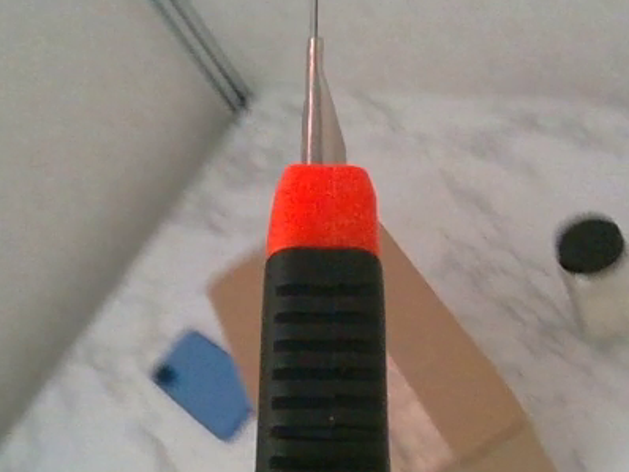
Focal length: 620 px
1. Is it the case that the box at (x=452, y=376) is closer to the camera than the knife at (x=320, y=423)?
No
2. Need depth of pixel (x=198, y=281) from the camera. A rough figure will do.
Approximately 74 cm
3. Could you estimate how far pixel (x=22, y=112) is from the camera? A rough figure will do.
Approximately 76 cm
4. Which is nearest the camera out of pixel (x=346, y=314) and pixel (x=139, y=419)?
Pixel (x=346, y=314)
